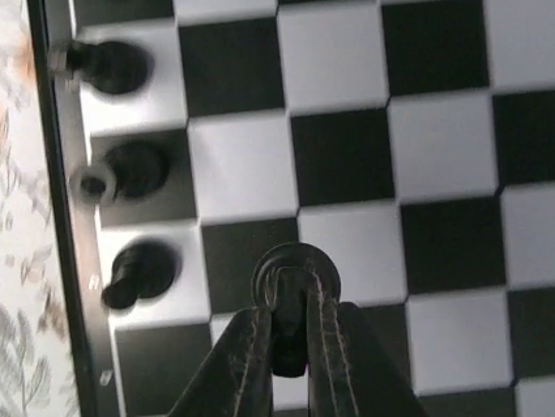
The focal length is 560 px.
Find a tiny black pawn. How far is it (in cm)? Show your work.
Pixel: (145, 263)
Opposite edges: (127, 247), (148, 298)
Size in pixels = √((148 - 127)² + (298 - 247)²) = 55 px
Real size ≈ 1.7 cm
Distance = focal length × real size / size in pixels = 560 × 1.7 / 55 = 17.3 cm
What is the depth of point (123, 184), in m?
0.152
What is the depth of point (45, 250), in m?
0.196
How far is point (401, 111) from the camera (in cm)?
17.7
